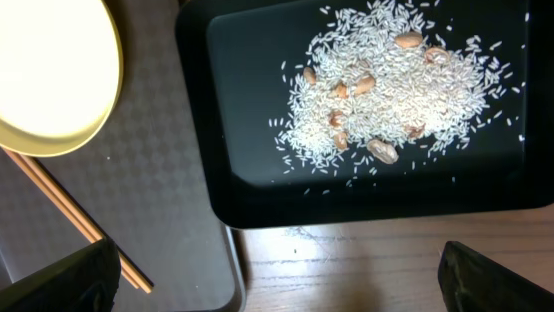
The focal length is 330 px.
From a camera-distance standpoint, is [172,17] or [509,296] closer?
[509,296]

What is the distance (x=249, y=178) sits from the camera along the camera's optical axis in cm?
30.4

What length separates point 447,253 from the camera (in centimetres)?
9.3

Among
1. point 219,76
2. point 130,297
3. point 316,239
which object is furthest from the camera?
point 130,297

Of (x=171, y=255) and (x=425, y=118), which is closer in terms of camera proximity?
(x=425, y=118)

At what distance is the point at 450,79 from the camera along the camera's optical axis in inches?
10.01

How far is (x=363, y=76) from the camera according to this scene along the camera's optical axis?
0.860 feet

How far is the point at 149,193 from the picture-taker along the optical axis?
1.055ft

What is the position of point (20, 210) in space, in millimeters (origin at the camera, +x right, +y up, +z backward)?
(-279, -59, -348)

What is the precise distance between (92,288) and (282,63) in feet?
0.735

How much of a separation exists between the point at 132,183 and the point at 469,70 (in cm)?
31.6

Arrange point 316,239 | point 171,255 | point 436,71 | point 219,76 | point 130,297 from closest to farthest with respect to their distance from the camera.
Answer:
point 436,71
point 219,76
point 316,239
point 171,255
point 130,297

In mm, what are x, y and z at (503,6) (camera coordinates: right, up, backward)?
(168, 111, -237)

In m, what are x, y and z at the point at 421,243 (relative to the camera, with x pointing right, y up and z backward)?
(0.134, -0.081, -0.302)

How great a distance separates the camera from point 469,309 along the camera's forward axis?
0.084 m

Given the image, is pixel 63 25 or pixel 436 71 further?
pixel 63 25

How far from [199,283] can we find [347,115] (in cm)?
23.0

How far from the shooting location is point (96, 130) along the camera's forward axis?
292mm

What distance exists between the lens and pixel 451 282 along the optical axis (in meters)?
0.090

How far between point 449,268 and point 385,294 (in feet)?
0.851

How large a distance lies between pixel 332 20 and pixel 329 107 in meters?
0.069

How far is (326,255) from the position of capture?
31.8cm

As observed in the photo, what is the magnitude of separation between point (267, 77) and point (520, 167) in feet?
0.735
